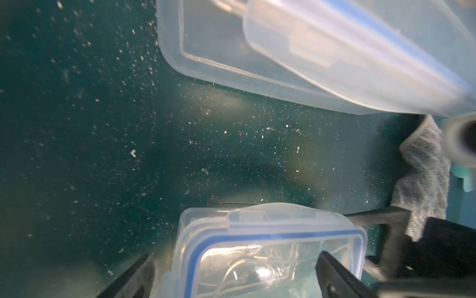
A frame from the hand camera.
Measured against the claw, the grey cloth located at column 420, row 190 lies right.
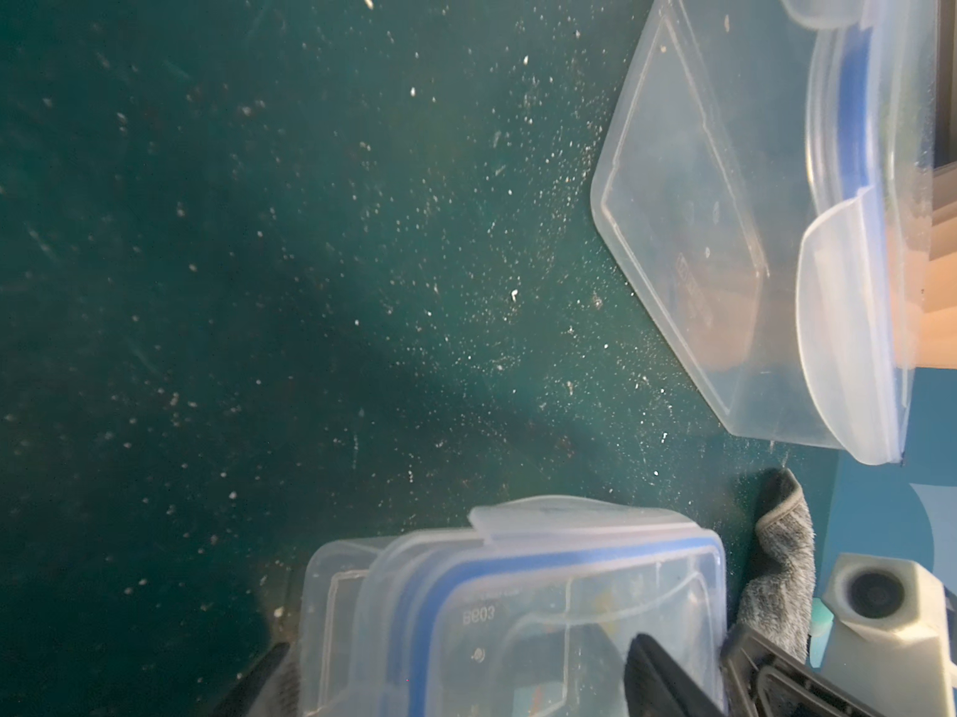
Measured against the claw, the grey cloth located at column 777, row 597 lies right.
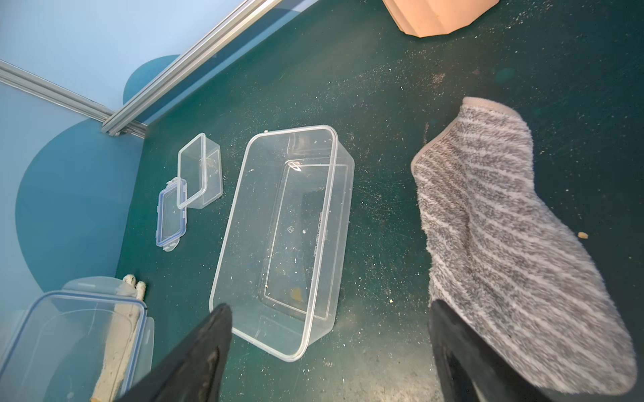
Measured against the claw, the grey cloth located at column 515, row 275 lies right.
